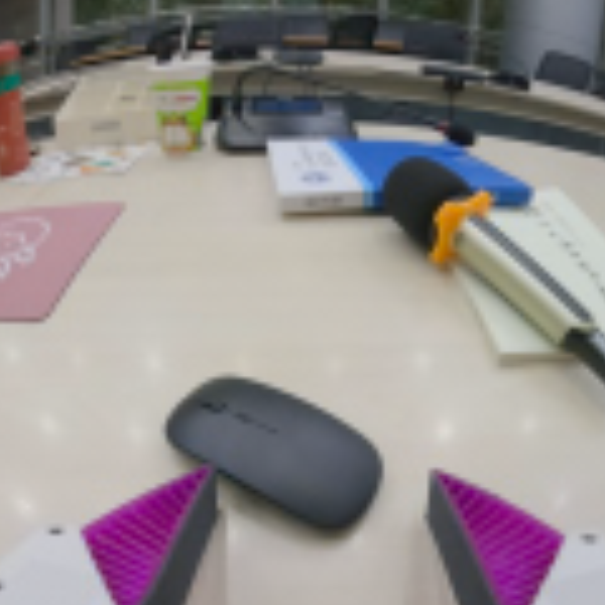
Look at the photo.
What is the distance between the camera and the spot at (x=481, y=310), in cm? In camera coordinates, the spot at (x=481, y=310) has a depth of 30.7 cm.
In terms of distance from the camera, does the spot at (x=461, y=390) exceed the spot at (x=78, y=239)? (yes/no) No
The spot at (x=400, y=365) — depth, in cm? The estimated depth of the spot at (x=400, y=365) from the camera is 27.2 cm.
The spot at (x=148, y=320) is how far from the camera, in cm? The photo places the spot at (x=148, y=320) at a depth of 30.3 cm.
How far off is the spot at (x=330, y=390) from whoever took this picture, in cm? Relative to the camera, the spot at (x=330, y=390) sits at a depth of 25.5 cm.
